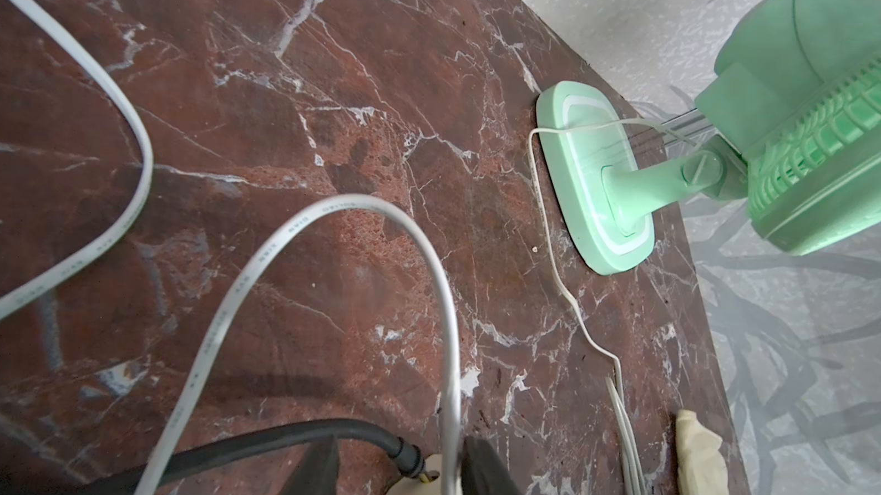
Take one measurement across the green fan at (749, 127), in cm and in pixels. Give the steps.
Real span ≈ 16.3 cm
Edges: (716, 59), (809, 252)
Span in the image = √((809 − 716)² + (252 − 59)²) = 214 px
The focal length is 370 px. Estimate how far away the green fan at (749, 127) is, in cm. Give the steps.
Depth = focal length × real span / span in the image = 370 × 16.3 / 214 = 28.2 cm
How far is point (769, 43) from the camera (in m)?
0.279
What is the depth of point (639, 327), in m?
0.406
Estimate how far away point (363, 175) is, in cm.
21.2
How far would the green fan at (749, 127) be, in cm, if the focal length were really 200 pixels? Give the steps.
Depth = focal length × real span / span in the image = 200 × 16.3 / 214 = 15.2 cm
